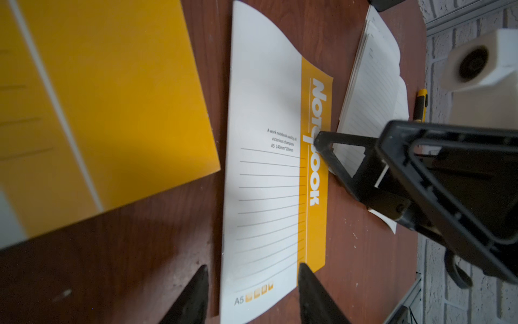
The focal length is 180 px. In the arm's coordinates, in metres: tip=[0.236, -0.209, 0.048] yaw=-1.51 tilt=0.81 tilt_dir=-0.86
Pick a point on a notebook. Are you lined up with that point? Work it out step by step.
Notebook: at (279, 97)
Where the gripper would land if lowered straight down: (221, 247)
Error right in the image ≈ 0.054 m
Error up in the image ≈ 0.105 m
Image right, in the arm's axes = (cos(yaw), sin(yaw)) = (cos(-1.51), sin(-1.51)) = (0.061, -0.998)
Image up, in the arm's axes = (-sin(yaw), cos(yaw)) = (0.998, 0.061)
Move = error right · image right + error up · image up = 0.054 · (0.061, -0.998) + 0.105 · (0.998, 0.061) = (0.108, -0.047) m
Goal = tip + move = (0.236, -0.209) + (0.108, -0.047) = (0.344, -0.256) m
Distance to move = √(0.108² + (-0.047)²) = 0.118 m
Lined up (within 0.02 m)? 0.118 ≥ 0.02, so no
